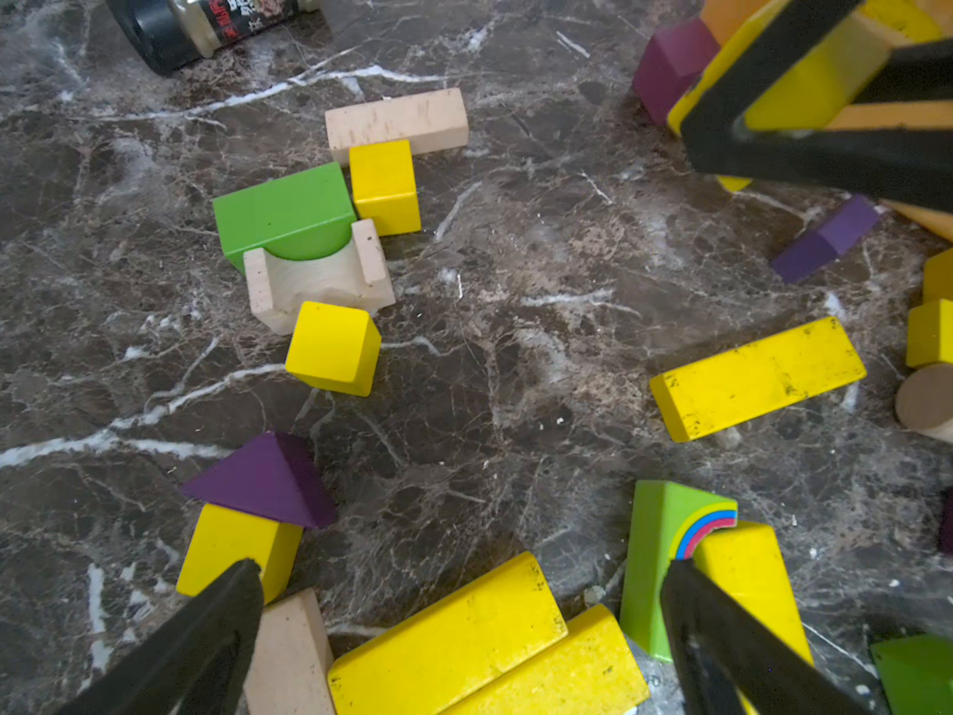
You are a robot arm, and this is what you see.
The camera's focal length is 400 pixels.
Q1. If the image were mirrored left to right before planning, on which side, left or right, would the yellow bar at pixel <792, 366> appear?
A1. left

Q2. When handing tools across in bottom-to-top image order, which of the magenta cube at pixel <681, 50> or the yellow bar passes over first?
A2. the yellow bar

